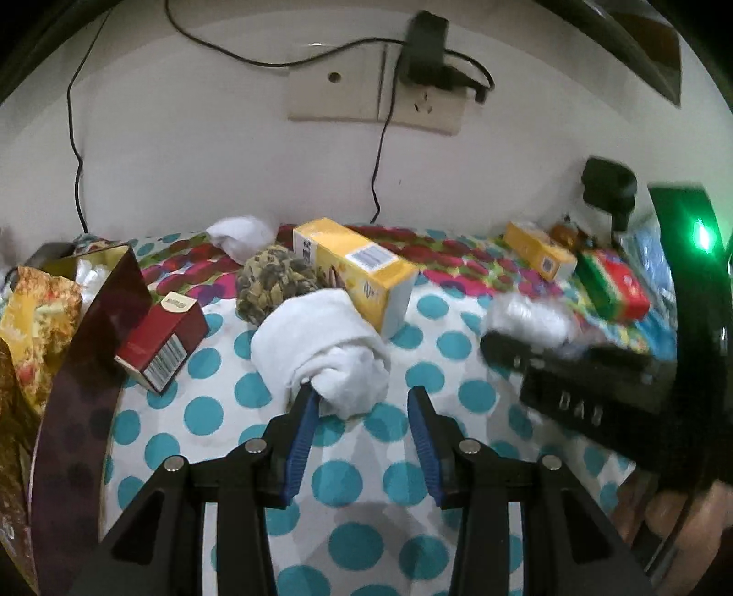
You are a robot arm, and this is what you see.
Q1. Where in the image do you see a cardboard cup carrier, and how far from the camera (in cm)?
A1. I can't find the cardboard cup carrier in this picture.

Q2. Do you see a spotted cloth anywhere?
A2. Yes.

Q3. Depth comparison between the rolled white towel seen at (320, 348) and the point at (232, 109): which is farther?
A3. Of the rolled white towel seen at (320, 348) and the point at (232, 109), the one with the larger depth is the point at (232, 109).

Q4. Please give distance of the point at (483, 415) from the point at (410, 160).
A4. Going straight from the point at (483, 415) to the point at (410, 160) covers 24.5 centimeters.

